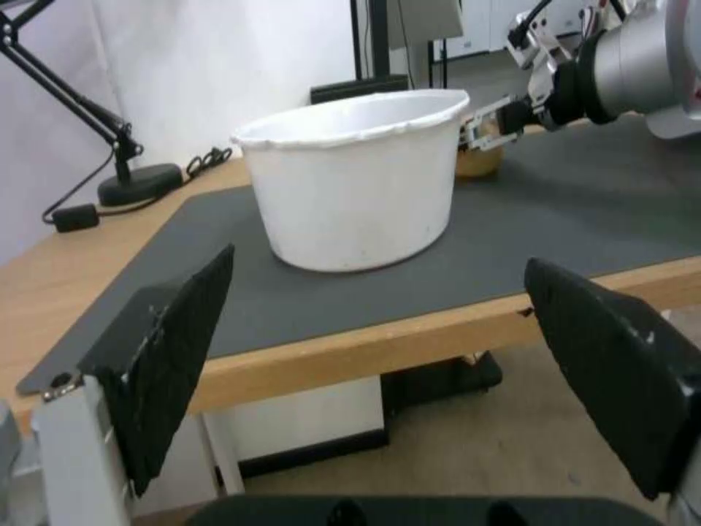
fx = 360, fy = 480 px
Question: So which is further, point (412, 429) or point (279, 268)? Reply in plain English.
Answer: The more distant is point (412, 429).

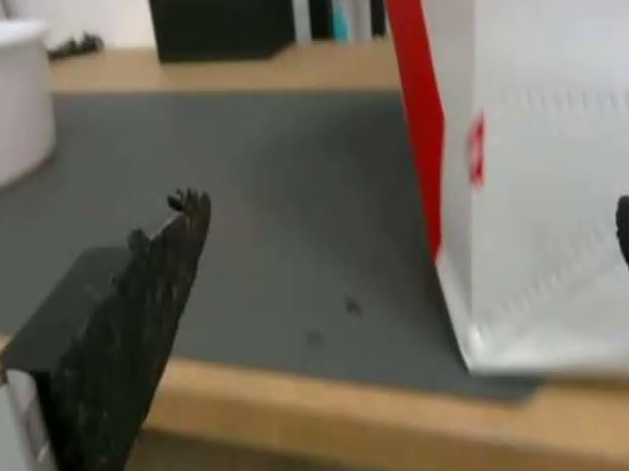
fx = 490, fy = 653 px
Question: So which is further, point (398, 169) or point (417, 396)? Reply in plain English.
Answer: The more distant is point (398, 169).

